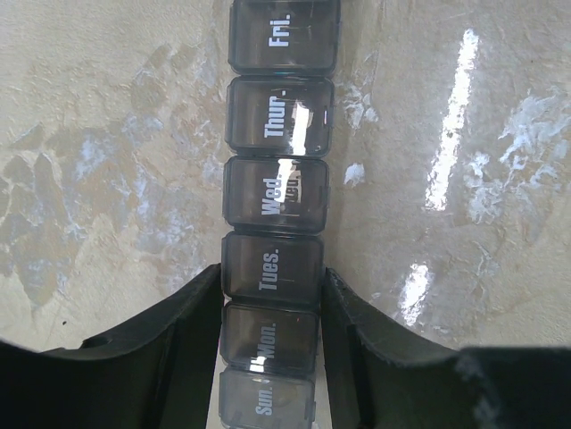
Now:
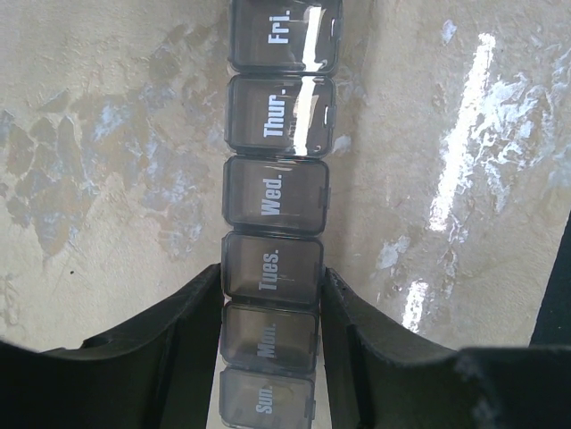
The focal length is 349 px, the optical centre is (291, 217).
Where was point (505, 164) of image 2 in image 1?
[538, 188]
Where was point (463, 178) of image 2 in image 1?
[491, 206]
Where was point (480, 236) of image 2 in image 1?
[512, 268]
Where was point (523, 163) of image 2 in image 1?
[558, 186]
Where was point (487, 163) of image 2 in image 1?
[518, 188]
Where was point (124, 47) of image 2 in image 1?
[100, 74]
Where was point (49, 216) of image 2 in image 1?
[34, 264]
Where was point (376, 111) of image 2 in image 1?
[390, 135]
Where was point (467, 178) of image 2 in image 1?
[495, 206]
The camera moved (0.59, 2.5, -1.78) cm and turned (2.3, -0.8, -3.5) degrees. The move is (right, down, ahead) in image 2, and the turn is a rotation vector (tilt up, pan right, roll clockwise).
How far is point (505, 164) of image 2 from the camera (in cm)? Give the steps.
In image 1: (538, 188)
Lens distortion: small
With the camera's turn undone = (538, 188) rotated by (-2.3, 0.8, 3.5) degrees = (546, 217)
Shift in y = 217 - 164 = 53 px
Pixels from centre = 217 - 217 = 0 px
Depth = (focal length * move down - pixels from centre * move ahead) / shift = (349 * 2.5 - 0 * (-1.78)) / 53 = (872.5 - 0) / 53 = 872.5 / 53 = 16.5 cm
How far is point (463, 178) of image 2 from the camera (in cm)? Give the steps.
In image 1: (491, 206)
Lens distortion: small
With the camera's turn undone = (491, 206) rotated by (-2.3, 0.8, 3.5) degrees = (497, 232)
Shift in y = 232 - 178 = 54 px
Pixels from centre = 232 - 217 = 15 px
Depth = (focal length * move down - pixels from centre * move ahead) / shift = (349 * 2.5 - 15 * (-1.78)) / 54 = (872.5 - (-26.7)) / 54 = 899.2 / 54 = 16.7 cm
